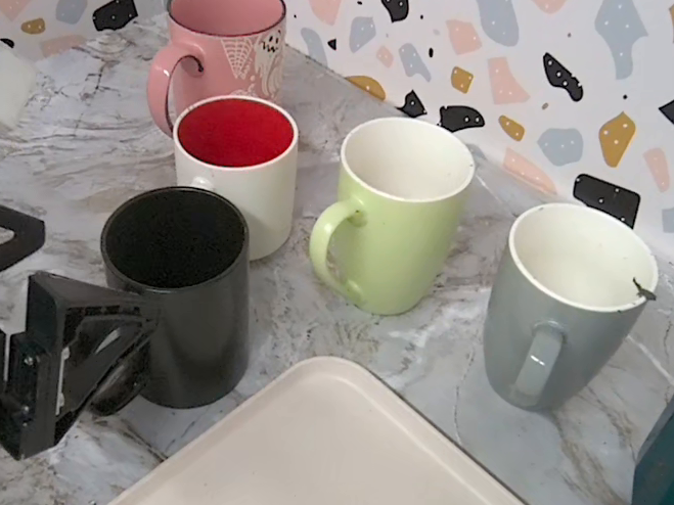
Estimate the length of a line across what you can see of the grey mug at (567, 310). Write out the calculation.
Actual size ≈ 7.2 cm
Endpoints: (493, 288), (629, 329)
Size in the image = √((629 - 493)² + (329 - 288)²) = 142 px
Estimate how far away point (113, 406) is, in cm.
39.7
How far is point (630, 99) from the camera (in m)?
0.526
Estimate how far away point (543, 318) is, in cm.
36.7
